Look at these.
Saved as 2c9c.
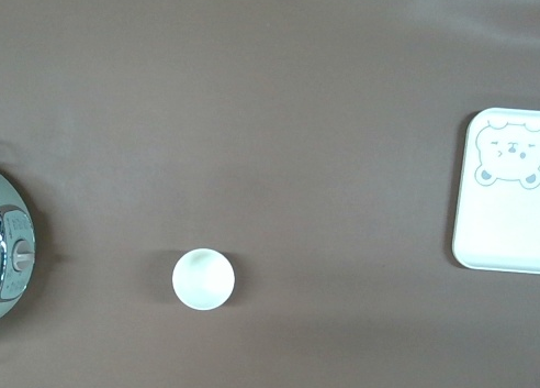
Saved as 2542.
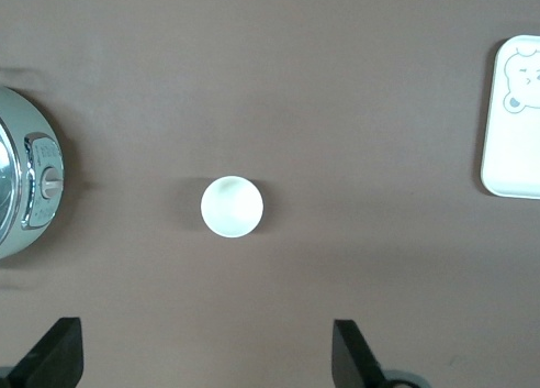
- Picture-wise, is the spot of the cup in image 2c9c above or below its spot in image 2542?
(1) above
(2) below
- 2
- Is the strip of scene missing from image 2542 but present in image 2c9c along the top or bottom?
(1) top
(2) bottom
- 1
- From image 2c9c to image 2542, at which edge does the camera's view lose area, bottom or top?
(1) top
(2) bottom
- 1
